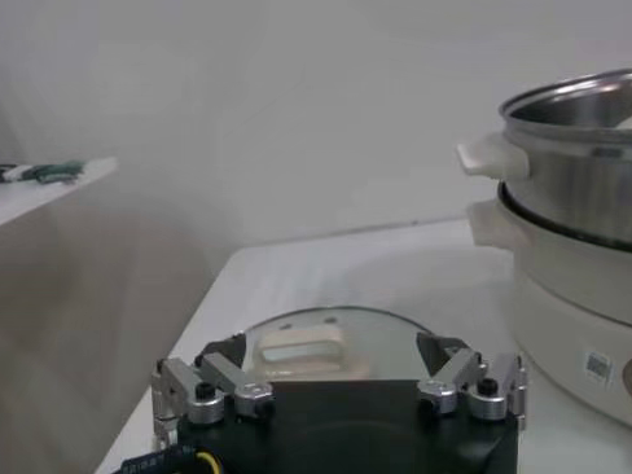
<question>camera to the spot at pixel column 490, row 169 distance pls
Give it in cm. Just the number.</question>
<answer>32.0</answer>
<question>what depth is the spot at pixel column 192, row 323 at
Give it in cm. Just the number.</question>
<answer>55.1</answer>
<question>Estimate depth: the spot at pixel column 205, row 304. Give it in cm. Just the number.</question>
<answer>59.0</answer>
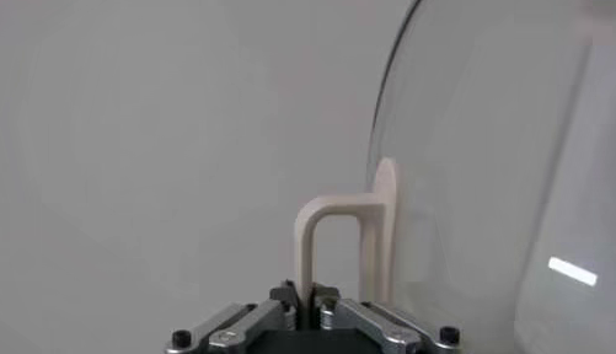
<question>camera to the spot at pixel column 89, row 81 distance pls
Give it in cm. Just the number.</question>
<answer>54.5</answer>
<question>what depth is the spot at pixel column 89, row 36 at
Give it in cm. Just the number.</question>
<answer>53.2</answer>
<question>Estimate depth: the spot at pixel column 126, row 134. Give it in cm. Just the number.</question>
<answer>54.8</answer>
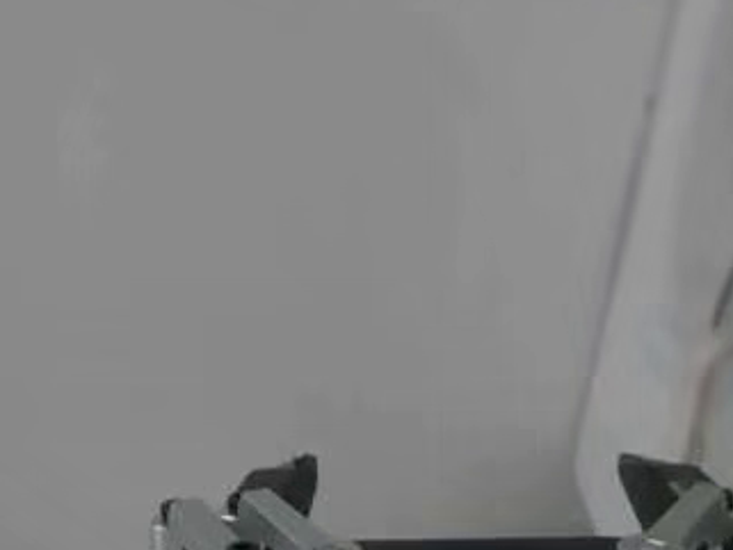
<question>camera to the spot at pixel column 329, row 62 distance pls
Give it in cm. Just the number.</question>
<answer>62.9</answer>
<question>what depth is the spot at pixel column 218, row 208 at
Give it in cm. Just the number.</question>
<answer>66.2</answer>
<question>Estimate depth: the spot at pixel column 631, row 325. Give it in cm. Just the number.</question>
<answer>56.2</answer>
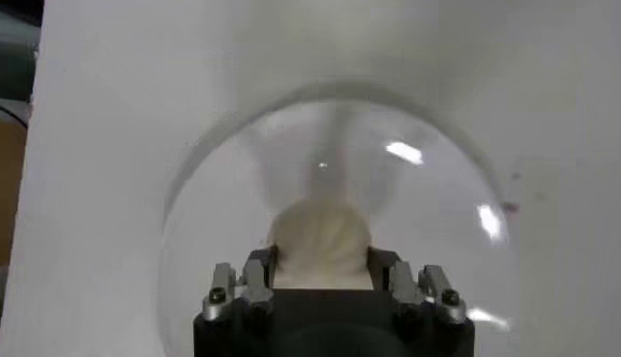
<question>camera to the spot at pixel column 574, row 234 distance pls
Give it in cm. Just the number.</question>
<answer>36.3</answer>
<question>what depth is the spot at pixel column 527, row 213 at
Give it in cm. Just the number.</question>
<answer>35.7</answer>
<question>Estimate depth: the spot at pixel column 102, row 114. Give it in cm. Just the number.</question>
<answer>31.0</answer>
